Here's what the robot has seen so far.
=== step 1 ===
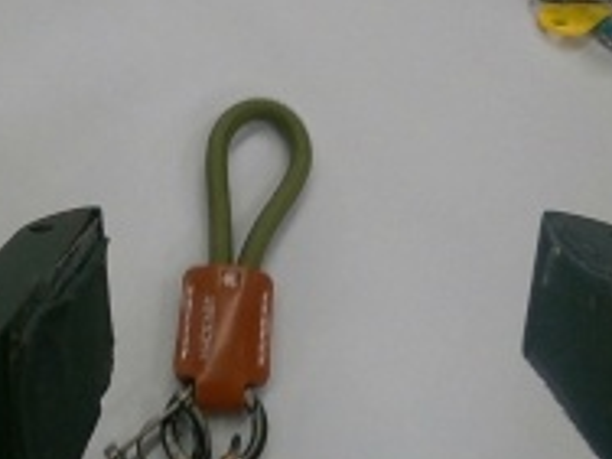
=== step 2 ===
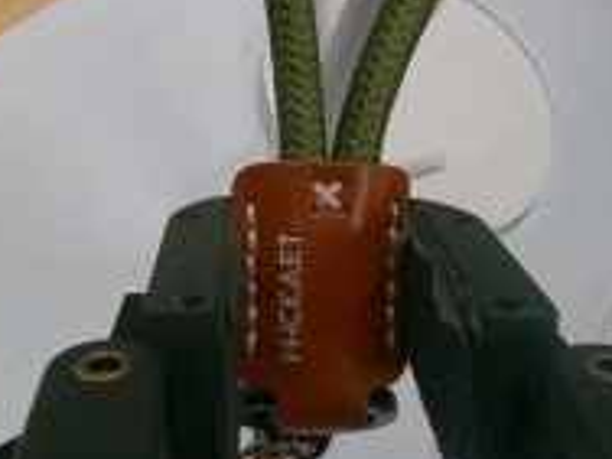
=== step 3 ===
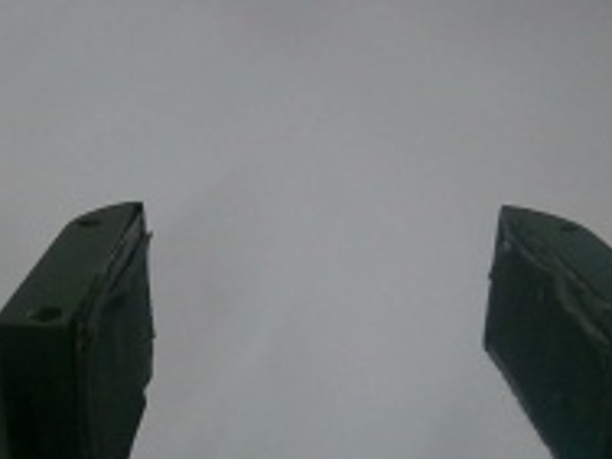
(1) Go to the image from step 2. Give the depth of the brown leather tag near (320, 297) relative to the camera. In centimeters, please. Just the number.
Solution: 10.8
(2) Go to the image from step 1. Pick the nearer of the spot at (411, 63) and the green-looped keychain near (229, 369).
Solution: green-looped keychain near (229, 369)
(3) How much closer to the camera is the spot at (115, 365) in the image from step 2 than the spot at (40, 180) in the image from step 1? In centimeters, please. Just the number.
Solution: 13.3
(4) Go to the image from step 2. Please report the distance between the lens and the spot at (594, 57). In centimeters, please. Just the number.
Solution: 45.5
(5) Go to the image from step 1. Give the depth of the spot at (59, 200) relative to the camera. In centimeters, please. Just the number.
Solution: 20.9
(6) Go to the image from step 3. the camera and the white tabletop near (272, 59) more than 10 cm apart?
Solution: yes
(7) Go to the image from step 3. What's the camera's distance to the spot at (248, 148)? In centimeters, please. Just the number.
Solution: 20.8
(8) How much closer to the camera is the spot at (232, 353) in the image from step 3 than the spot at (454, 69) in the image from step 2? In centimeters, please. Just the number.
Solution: 21.9
